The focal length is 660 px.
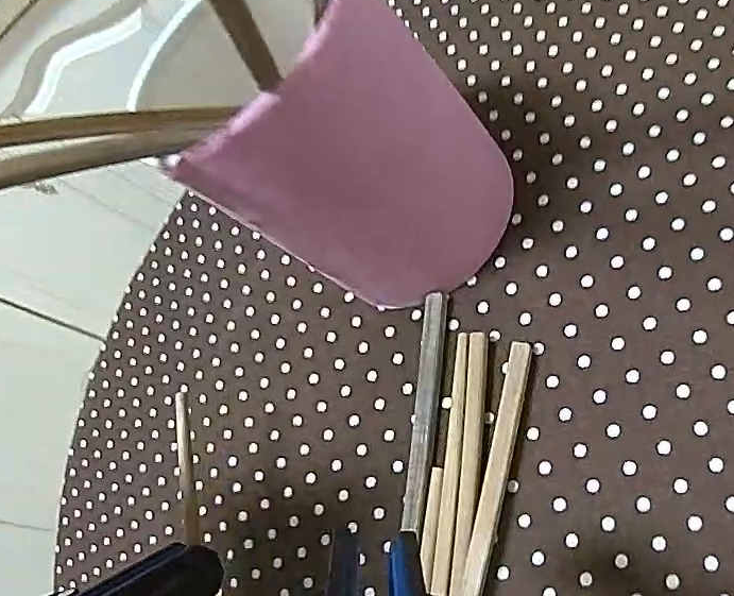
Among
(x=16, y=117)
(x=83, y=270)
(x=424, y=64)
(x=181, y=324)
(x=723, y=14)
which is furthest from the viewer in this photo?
(x=83, y=270)

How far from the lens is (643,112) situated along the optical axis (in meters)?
0.212

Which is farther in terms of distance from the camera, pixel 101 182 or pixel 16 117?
pixel 101 182

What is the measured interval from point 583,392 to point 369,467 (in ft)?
0.257

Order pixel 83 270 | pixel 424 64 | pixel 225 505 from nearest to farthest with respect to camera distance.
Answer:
pixel 424 64, pixel 225 505, pixel 83 270

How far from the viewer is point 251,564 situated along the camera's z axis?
233mm

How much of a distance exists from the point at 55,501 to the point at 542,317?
3.894 feet

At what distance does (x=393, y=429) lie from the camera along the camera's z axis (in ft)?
0.728

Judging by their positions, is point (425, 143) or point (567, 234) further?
point (567, 234)

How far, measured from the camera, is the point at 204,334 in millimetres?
294

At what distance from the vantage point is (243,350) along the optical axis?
276mm

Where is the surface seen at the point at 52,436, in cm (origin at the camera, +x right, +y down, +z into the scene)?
(-62.1, 25.6, 116.7)

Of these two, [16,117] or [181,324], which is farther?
[16,117]

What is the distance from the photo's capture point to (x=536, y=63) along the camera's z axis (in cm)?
24.6

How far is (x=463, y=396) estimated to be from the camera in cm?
20.8

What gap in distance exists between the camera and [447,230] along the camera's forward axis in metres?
0.206

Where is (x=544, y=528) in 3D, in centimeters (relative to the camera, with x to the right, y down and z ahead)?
(5.3, 6.7, 18.0)

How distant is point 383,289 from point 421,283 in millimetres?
13

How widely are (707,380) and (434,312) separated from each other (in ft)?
0.307

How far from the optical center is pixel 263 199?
6.85 inches

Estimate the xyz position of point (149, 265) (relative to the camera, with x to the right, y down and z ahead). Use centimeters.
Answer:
(-11.8, -2.0, 34.4)

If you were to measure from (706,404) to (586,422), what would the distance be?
3.7 centimetres
